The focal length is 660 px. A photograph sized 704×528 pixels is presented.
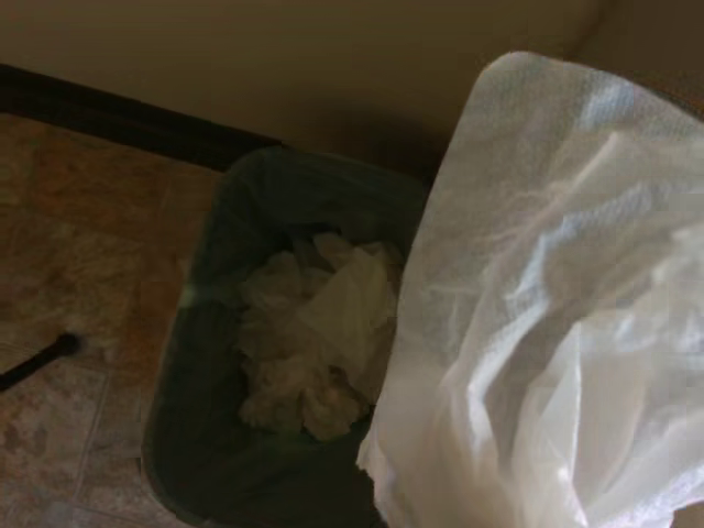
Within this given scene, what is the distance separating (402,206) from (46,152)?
2.119 feet

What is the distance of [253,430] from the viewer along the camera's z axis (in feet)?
2.781

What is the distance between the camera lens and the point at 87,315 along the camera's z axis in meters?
1.017

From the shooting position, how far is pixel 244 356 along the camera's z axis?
873 mm

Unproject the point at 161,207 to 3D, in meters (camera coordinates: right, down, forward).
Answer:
(-0.314, -0.095, 1.038)

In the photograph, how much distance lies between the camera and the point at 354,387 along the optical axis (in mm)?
867

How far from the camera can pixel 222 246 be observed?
2.224 feet

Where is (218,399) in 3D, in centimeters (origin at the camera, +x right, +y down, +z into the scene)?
(-16.9, 15.6, 78.3)

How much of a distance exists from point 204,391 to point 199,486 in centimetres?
10.8

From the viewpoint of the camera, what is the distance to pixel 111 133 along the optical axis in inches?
40.95

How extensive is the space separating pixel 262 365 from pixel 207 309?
0.209m

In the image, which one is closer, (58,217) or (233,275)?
(233,275)

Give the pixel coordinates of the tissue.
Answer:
(562, 319)

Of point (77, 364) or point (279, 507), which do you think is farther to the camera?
point (77, 364)

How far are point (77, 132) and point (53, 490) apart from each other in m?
0.546

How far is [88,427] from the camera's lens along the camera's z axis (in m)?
1.001

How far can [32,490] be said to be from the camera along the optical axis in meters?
0.992

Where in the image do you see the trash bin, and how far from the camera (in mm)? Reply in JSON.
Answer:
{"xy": [187, 373], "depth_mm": 672}
